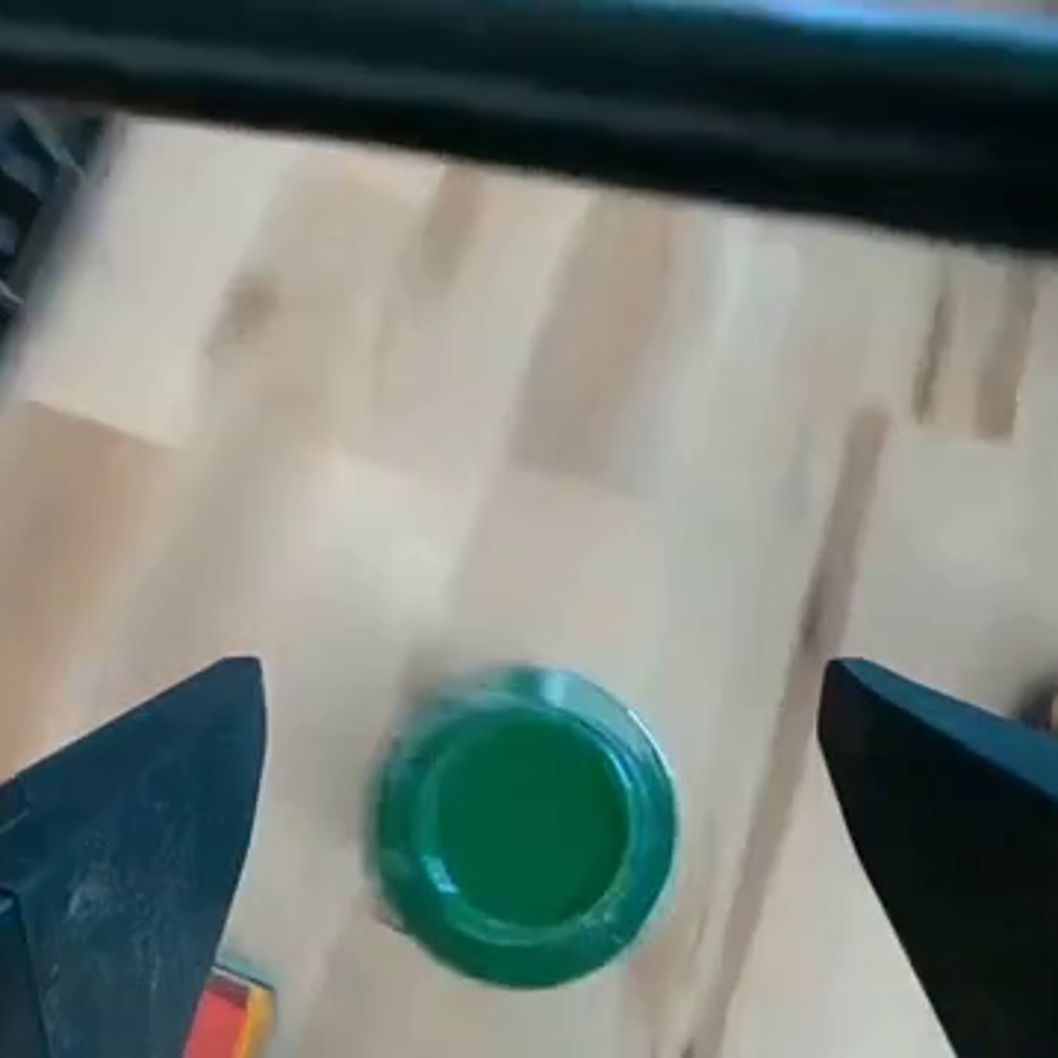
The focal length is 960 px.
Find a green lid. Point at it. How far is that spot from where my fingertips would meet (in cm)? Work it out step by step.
Where the fingertips would meet: at (546, 698), depth ≈ 10.9 cm
Green lid: at (523, 820), depth ≈ 13.4 cm
Forward = object depth - fingertip depth = 13.4 - 10.9 = 2.5 cm
Right of the fingertips ≈ -0.1 cm
Down from the fingertips ≈ 2.2 cm
Distance = √(forward² + right² + down²) = √(2.5² + (-0.1)² + 2.2²) = 3.3 cm
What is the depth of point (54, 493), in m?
0.26
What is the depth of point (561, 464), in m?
0.26
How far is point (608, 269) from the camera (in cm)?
27.8
